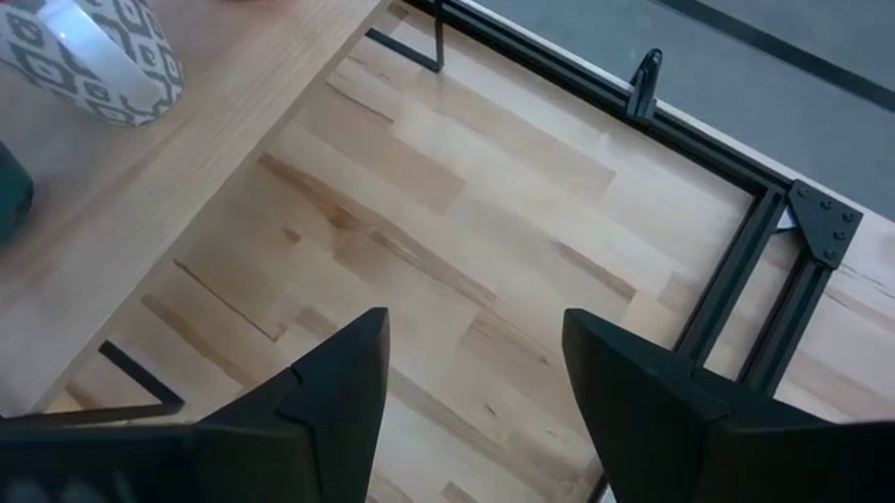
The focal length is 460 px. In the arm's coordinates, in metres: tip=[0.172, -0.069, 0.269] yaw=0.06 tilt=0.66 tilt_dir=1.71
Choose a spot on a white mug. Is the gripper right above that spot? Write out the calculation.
White mug: at (88, 48)
Going straight down, the gripper lands at: (481, 374)
Offset right in the picture ≈ -0.175 m
Offset up in the picture ≈ 0.134 m
Picture right, in the arm's axes = (cos(yaw), sin(yaw)) = (cos(0.06), sin(0.06)) = (0.998, 0.060)
Picture up, in the arm's axes = (-sin(yaw), cos(yaw)) = (-0.060, 0.998)
Move = offset right × picture right + offset up × picture up = -0.175 × (0.998, 0.060) + 0.134 × (-0.060, 0.998) = (-0.183, 0.123) m
Target = tip + move = (0.172, -0.069) + (-0.183, 0.123) = (-0.011, 0.054) m
Length of the move = √((-0.183)² + 0.123²) = 0.220 m
Lined up (within 0.02 m)? 0.220 ≥ 0.02, so no
